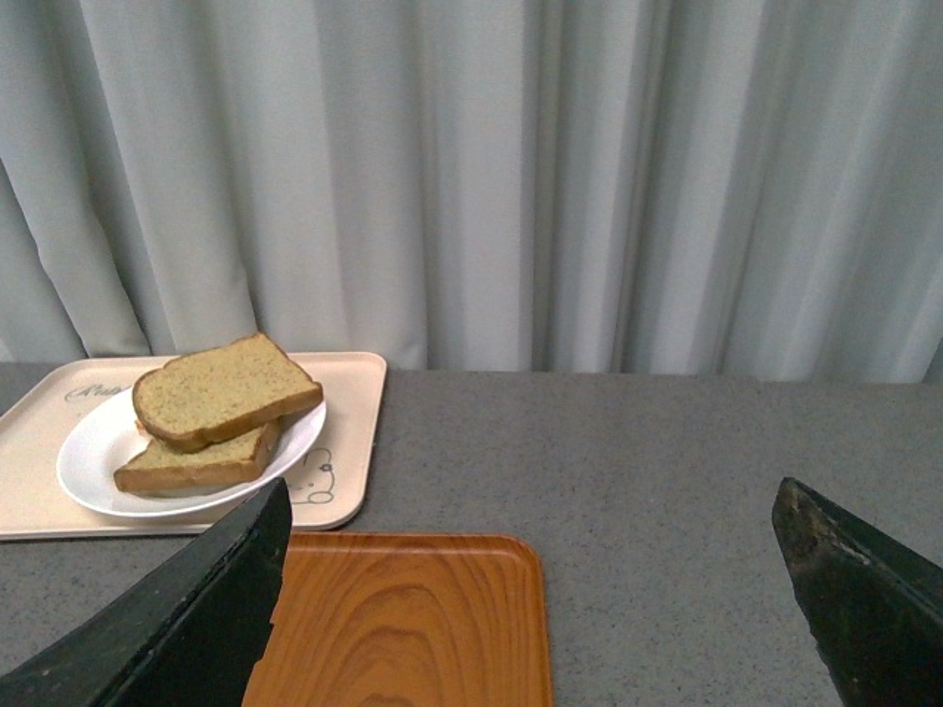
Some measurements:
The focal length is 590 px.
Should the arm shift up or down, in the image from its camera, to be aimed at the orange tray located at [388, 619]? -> Should be down.
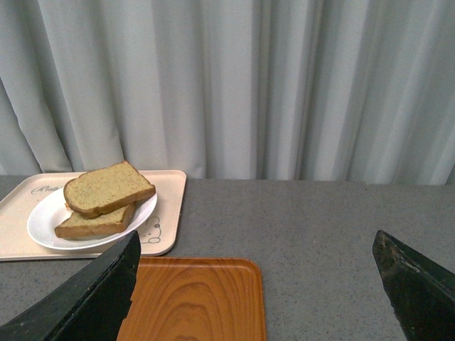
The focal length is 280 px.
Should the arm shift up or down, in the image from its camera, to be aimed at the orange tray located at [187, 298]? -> Should be down.
